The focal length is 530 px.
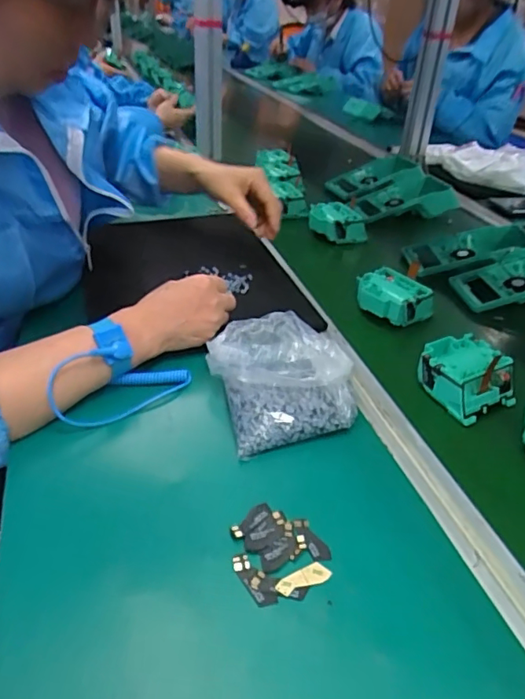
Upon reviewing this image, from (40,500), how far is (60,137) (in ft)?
1.200

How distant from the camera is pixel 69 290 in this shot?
64.0cm

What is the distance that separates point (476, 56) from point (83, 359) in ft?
5.834

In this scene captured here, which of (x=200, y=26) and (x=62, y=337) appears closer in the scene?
(x=62, y=337)

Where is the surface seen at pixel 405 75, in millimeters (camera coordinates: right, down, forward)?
(507, -973, 1878)

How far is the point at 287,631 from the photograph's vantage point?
0.445 meters

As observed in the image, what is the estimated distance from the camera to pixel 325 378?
1.536 feet

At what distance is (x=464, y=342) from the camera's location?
0.541m

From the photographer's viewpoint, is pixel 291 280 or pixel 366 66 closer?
pixel 291 280

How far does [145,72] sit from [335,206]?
1677 millimetres

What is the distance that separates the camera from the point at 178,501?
510 mm

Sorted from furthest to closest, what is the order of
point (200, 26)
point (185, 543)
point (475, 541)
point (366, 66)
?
point (366, 66)
point (200, 26)
point (185, 543)
point (475, 541)

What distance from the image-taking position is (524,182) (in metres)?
1.113

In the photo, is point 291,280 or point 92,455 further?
point 291,280

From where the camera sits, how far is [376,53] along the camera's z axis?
2.492 metres

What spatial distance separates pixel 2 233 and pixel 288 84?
210.7 centimetres

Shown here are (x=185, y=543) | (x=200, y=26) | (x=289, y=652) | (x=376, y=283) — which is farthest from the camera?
(x=200, y=26)

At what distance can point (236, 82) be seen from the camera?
8.095 ft

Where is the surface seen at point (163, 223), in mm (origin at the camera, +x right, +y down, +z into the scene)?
(-156, -199, 835)

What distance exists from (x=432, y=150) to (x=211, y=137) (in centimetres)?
55.3

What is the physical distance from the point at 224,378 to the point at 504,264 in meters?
0.465

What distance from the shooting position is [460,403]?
0.484 m

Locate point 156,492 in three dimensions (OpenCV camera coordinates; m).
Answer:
(-0.103, 0.140, 0.516)
